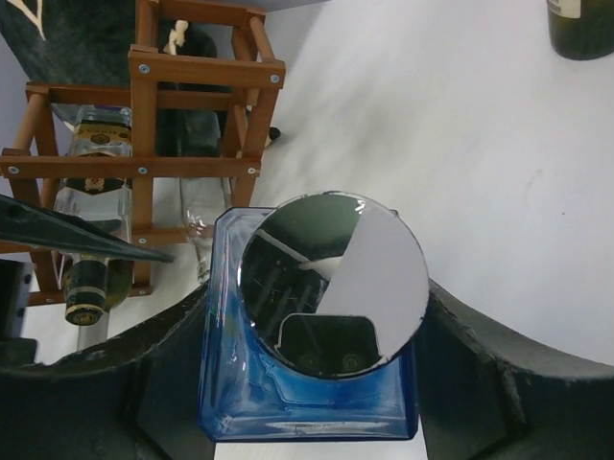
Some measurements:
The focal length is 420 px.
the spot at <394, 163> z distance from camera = 451 millimeters
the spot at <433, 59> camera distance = 498 millimeters
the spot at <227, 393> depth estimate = 103 millimeters
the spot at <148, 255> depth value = 248 millimeters
